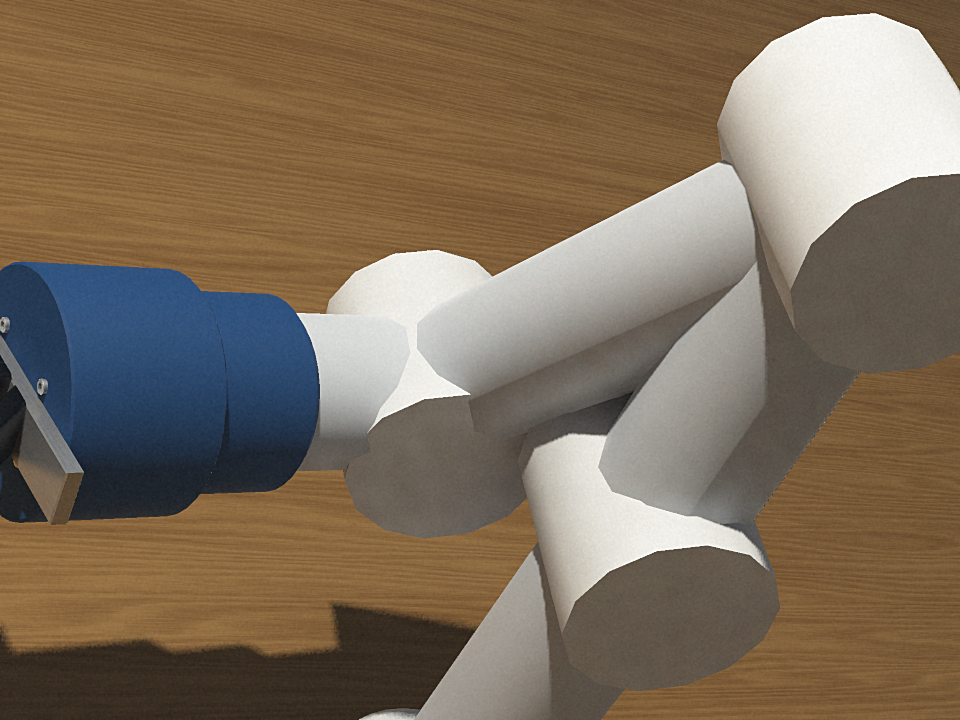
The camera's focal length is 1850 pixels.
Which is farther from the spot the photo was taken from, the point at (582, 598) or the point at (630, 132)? The point at (630, 132)
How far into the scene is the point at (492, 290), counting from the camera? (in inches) 24.9 inches
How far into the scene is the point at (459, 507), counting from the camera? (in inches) 26.5 inches
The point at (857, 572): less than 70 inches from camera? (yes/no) Yes
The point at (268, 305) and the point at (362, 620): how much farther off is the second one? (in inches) 8.0 inches
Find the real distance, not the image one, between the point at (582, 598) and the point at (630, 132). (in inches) 29.6 inches
